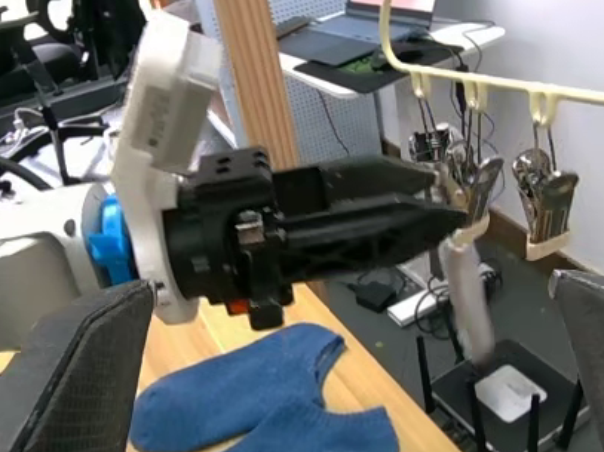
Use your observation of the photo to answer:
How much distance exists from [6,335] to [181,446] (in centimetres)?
22.5

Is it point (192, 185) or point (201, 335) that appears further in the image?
point (201, 335)

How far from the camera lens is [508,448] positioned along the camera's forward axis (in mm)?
1014

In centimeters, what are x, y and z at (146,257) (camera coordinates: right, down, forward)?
(-5.7, 1.2, 21.3)

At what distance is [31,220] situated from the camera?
0.735ft

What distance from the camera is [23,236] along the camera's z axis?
8.52 inches

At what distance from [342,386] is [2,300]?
0.281 m

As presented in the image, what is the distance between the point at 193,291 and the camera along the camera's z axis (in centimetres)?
22.3

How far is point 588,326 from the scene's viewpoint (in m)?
0.095

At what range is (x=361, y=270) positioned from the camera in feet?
0.716

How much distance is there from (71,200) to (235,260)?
0.072 m

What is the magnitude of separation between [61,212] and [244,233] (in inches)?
2.91

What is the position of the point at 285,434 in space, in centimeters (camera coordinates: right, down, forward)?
(-1.2, 14.6, 40.2)

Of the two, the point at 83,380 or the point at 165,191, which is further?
the point at 165,191

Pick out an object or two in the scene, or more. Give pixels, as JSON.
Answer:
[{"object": "light grey sock", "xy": [472, 300]}]

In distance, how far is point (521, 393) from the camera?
109.5 cm

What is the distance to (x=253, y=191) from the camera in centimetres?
20.8

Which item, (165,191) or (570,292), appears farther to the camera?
(165,191)
